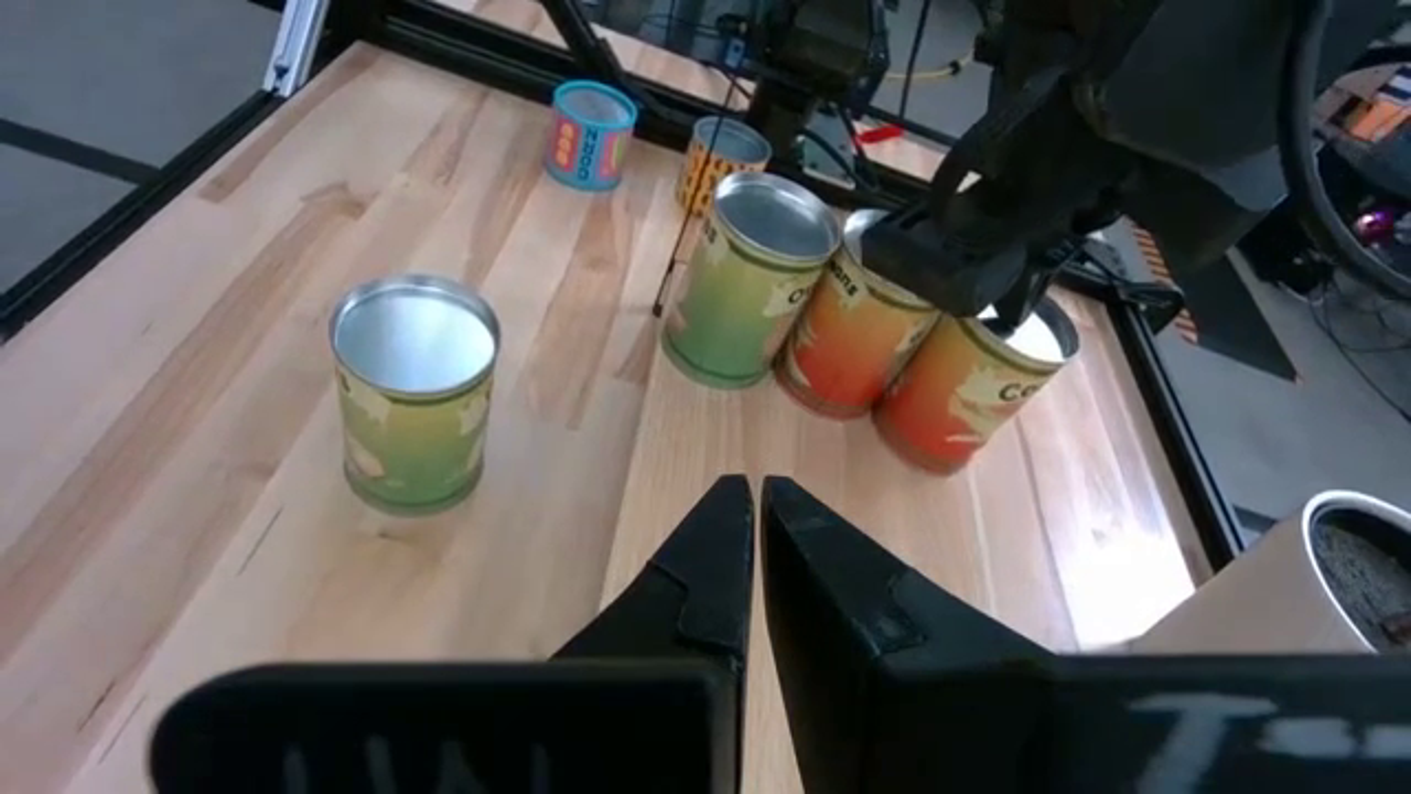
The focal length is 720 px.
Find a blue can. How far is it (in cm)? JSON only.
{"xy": [596, 111], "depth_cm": 53.4}
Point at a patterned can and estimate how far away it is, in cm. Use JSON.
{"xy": [865, 323], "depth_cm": 36.5}
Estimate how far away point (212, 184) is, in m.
0.445
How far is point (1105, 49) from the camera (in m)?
0.190
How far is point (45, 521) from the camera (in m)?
0.296
